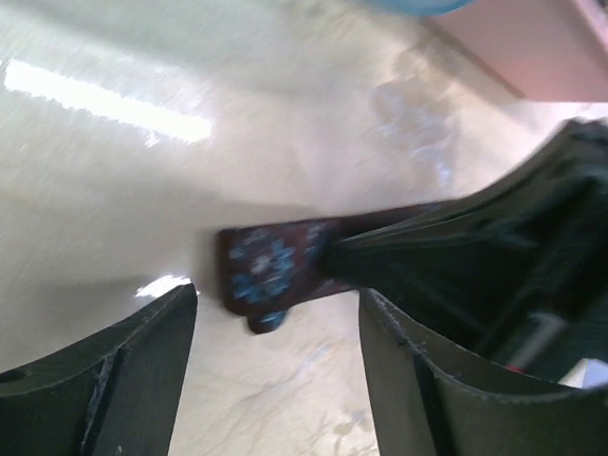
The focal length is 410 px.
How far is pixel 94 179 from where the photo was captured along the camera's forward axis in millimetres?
142

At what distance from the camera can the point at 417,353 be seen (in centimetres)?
8.8

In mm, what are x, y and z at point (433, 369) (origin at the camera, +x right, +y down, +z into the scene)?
(24, 27, 78)

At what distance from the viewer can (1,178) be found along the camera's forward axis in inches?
4.90

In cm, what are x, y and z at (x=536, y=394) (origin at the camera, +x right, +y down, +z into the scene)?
(3.4, 2.4, 6.0)

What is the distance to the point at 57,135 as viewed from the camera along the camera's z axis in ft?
0.43

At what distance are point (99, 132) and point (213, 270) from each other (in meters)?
0.07

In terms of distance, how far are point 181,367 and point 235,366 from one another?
0.227 feet

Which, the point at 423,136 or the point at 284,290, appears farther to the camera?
the point at 423,136

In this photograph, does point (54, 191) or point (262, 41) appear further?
point (262, 41)

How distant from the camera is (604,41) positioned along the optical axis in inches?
8.17

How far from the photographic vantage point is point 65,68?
0.13 meters

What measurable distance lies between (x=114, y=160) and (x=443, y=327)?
0.494ft

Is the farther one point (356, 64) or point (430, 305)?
point (356, 64)

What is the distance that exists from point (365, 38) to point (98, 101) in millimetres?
139

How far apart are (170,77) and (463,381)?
140 millimetres

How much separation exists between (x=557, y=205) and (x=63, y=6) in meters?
0.17

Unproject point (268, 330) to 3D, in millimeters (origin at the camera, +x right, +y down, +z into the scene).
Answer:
(-16, 45, 179)

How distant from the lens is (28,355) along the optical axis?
13.7 centimetres

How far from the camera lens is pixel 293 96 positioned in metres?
0.19

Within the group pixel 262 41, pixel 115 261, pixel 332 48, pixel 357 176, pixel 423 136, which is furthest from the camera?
pixel 423 136

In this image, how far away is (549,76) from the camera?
0.28 m

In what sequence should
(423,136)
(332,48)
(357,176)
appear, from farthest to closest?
1. (423,136)
2. (357,176)
3. (332,48)
